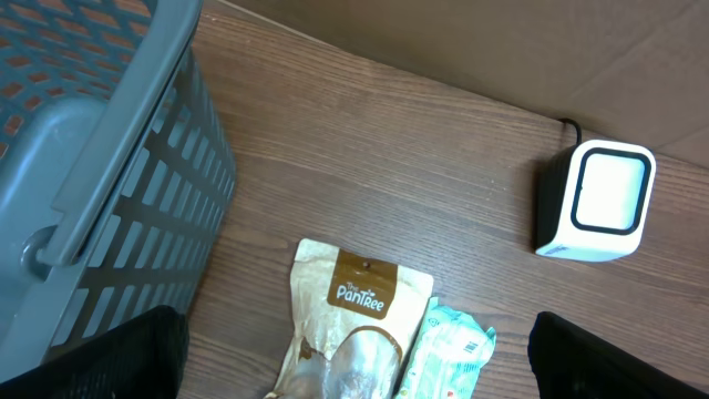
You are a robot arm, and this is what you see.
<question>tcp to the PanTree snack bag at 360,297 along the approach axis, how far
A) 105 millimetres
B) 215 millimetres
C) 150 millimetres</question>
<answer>B</answer>
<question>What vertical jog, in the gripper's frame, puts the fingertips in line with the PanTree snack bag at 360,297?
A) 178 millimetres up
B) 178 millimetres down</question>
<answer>B</answer>
